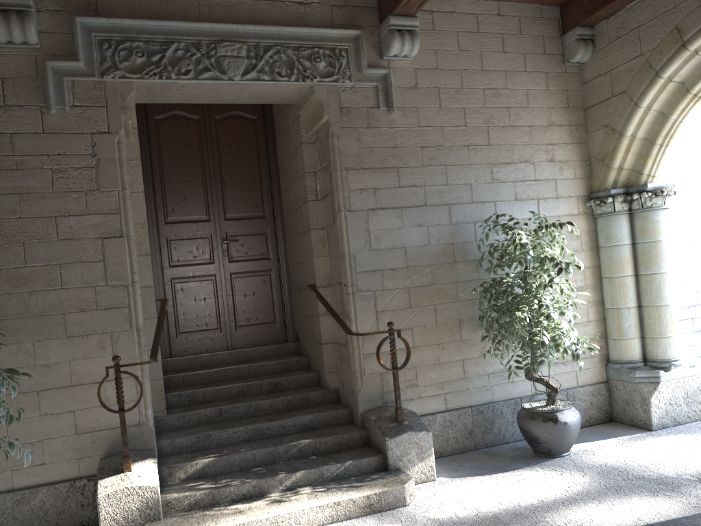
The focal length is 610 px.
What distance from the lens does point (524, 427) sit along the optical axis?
390 cm

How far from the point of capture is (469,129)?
4.28 metres

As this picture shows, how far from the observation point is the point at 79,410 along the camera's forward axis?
3409mm

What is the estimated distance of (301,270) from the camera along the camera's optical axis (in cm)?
463

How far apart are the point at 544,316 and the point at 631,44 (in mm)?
1997

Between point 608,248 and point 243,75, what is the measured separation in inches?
113

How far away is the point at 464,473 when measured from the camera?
3.75 meters

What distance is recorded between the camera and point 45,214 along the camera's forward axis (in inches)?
133

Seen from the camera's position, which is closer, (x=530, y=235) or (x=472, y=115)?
(x=530, y=235)

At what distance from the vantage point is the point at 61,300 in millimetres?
3393

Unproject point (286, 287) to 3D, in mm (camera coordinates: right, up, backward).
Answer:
(-528, 27, -5007)

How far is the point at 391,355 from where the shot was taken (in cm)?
373

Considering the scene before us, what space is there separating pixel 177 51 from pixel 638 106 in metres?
3.04

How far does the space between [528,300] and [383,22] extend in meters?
2.05

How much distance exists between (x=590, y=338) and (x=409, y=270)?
1579 mm

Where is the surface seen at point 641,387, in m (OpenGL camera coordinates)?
(2.07, -0.68, -4.31)

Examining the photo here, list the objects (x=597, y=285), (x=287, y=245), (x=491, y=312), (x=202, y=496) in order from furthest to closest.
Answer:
(x=287, y=245), (x=597, y=285), (x=491, y=312), (x=202, y=496)

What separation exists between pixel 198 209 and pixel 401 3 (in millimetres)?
2178

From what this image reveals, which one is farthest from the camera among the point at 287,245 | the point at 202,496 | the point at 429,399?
the point at 287,245

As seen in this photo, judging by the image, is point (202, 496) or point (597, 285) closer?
point (202, 496)

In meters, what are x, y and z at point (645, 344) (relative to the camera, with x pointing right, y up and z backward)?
(2.16, -0.39, -4.45)

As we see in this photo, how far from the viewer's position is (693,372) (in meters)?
4.38

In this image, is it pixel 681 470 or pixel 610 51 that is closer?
pixel 681 470
